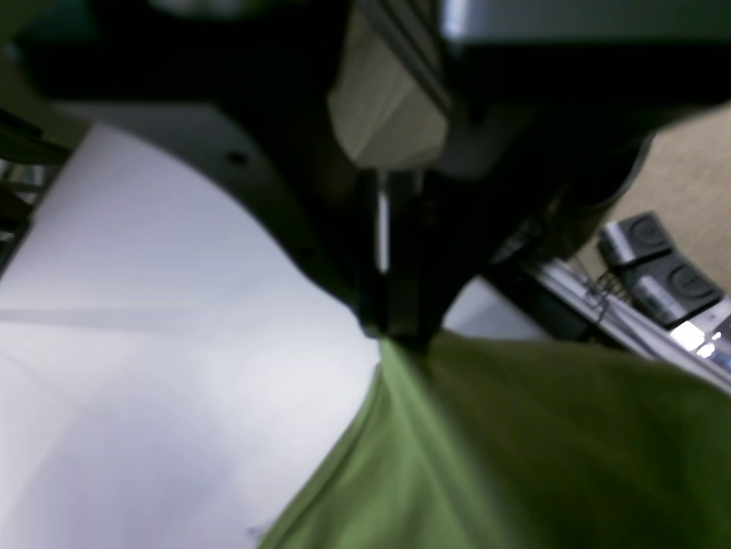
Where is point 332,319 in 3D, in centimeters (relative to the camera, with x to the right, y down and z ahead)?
(-2.0, 2.8, 25.0)

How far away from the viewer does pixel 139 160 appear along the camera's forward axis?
58.9cm

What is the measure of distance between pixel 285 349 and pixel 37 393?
1.342 ft

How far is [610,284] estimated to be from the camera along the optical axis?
0.835 m

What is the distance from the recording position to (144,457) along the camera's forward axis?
1.048ft

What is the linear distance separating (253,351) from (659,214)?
897 mm

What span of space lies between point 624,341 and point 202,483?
0.782 meters

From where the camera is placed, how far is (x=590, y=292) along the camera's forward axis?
33.55 inches

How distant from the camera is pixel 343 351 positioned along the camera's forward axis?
0.236m

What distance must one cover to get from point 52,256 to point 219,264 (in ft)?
1.556

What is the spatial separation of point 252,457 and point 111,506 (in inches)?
6.20

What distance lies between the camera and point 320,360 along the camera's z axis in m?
0.244

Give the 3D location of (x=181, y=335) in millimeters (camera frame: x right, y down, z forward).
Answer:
(-152, 51, 351)

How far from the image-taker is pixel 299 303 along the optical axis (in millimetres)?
274

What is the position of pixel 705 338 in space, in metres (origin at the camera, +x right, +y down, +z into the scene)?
(0.594, 0.113, 0.693)

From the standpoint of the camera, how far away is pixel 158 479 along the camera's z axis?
299 millimetres

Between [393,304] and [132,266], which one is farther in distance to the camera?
[132,266]

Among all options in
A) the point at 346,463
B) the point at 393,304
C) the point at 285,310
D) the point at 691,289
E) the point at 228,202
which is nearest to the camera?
the point at 393,304

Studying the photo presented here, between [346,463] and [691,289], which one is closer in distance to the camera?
[346,463]

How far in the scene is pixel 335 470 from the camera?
0.201m

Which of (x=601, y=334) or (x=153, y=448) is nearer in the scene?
(x=153, y=448)

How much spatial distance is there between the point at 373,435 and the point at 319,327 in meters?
0.084

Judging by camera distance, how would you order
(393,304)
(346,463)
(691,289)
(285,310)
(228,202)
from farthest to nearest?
(691,289) → (228,202) → (285,310) → (346,463) → (393,304)
